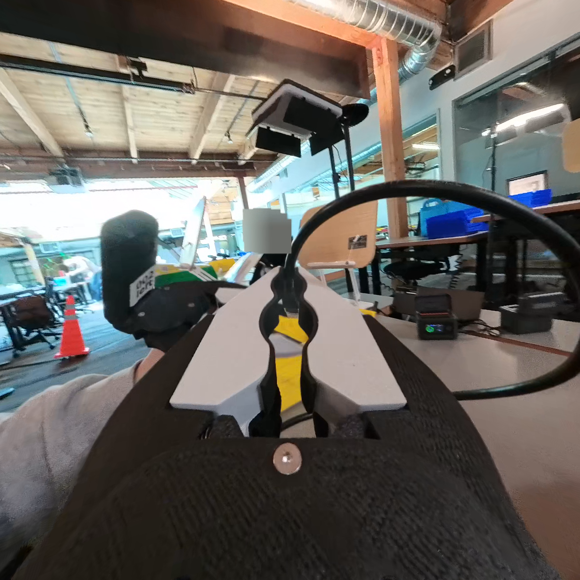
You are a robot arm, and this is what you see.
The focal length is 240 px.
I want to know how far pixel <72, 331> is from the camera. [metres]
About 2.863 m from the camera.
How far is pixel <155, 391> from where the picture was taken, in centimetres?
6.8 cm, roughly.
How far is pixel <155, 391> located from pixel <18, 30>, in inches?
Straight line: 107.6 in.
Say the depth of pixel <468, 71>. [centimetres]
Somewhere near 307.6 cm.
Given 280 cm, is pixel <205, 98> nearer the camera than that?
No
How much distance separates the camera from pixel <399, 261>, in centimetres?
Its depth is about 296.2 cm.
